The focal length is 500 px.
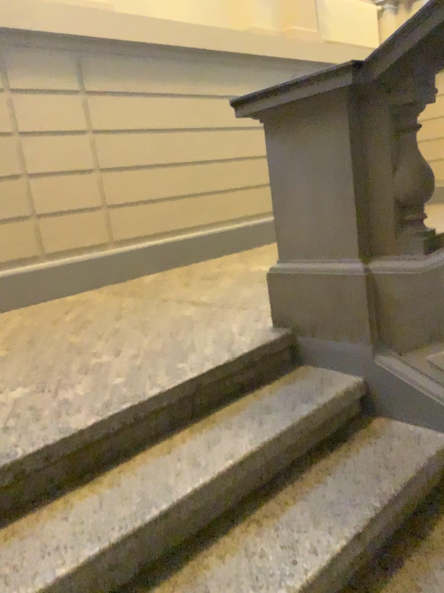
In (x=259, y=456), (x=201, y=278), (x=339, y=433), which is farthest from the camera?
(x=201, y=278)

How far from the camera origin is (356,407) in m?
1.91

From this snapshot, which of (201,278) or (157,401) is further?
(201,278)

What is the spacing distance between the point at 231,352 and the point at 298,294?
0.38 metres

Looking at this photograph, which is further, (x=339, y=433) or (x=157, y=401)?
(x=339, y=433)

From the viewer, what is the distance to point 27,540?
122cm

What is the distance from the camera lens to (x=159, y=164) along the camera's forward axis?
4535 mm

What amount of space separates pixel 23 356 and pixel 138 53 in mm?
3071

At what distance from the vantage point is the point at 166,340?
2.27 metres

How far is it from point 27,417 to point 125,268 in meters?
2.70

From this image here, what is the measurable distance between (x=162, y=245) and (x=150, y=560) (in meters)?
3.41

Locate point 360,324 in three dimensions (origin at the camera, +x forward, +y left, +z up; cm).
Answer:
(188, -53, -13)

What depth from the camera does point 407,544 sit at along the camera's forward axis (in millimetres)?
1459

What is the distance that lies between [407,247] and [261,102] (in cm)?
79

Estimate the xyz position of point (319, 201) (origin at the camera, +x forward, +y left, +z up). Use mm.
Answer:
(1947, -385, 346)

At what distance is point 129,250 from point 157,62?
171 centimetres

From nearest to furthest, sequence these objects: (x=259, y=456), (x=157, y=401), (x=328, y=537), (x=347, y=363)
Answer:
1. (x=328, y=537)
2. (x=259, y=456)
3. (x=157, y=401)
4. (x=347, y=363)

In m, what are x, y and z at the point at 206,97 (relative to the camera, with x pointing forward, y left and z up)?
(4.90, 0.15, 1.90)

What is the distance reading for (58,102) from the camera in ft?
12.6

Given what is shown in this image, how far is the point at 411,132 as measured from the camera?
1721 millimetres

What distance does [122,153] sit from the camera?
4.25 meters

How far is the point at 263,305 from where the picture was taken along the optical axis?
2.67m

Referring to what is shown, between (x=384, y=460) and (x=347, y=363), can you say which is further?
(x=347, y=363)
